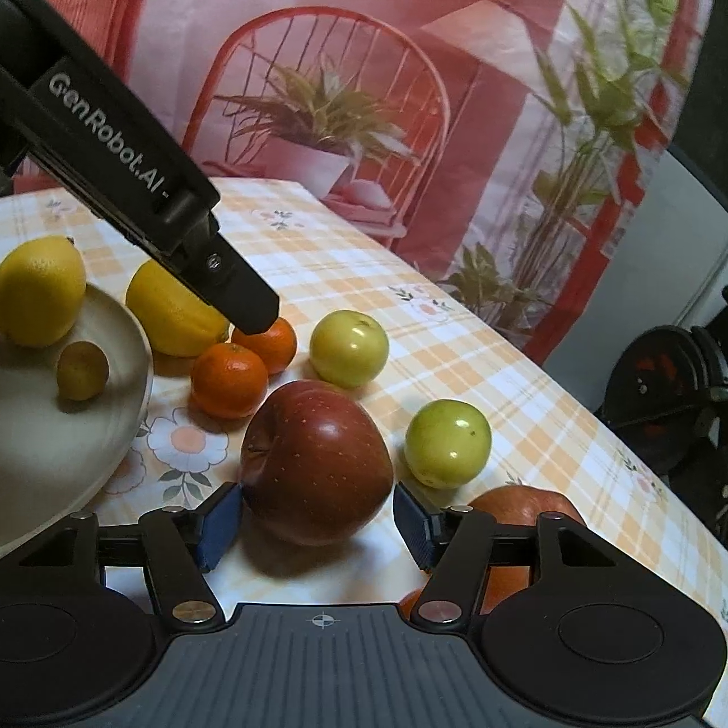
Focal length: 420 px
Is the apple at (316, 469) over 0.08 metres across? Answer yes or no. No.
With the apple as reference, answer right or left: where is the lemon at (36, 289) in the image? left
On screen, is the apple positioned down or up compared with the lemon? down
